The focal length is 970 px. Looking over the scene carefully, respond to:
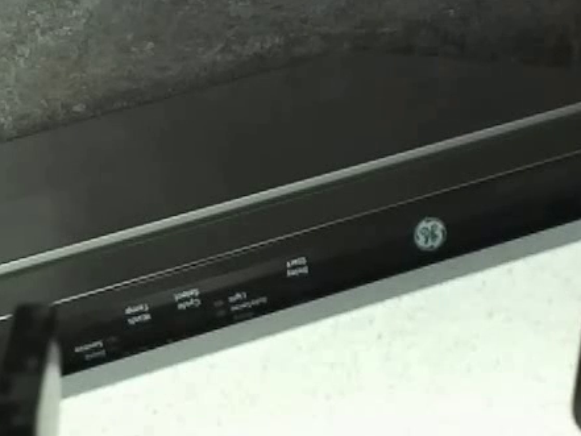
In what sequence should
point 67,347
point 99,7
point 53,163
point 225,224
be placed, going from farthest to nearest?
point 99,7
point 53,163
point 225,224
point 67,347

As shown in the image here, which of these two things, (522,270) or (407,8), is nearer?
(522,270)

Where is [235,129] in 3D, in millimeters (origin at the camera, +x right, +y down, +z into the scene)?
(-55, -86, 938)

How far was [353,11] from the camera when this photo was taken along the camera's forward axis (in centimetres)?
142.9

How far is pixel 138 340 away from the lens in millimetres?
551

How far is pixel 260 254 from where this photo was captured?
1.907 ft

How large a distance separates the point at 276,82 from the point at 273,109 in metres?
0.19

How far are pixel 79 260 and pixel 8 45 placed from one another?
744mm

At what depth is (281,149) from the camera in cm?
81.9

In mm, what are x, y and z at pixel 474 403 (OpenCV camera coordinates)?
(101, 105, 572)

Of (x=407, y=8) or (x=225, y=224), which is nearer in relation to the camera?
(x=225, y=224)

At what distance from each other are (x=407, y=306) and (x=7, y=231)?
13.38 inches

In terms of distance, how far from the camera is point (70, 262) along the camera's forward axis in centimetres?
61.3

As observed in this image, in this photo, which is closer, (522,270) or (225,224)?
(522,270)

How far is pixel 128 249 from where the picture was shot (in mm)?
618

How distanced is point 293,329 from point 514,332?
131mm

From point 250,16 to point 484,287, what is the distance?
895 millimetres

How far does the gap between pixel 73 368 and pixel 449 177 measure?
0.27 meters

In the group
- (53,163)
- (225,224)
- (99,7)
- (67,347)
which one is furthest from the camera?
(99,7)

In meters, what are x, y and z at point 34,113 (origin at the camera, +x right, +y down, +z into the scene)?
(-0.353, -0.145, 1.302)

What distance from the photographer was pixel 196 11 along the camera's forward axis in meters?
1.35

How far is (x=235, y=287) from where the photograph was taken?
0.57m

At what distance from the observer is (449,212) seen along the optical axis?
61.8 cm
